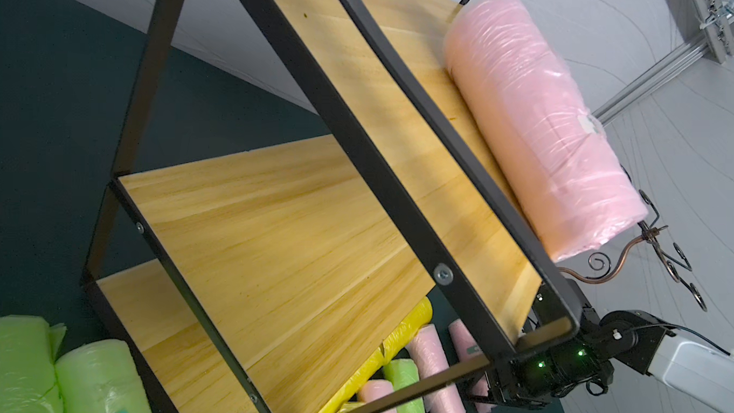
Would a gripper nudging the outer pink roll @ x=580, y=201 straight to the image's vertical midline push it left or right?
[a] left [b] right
a
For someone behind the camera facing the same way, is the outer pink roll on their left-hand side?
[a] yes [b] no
b
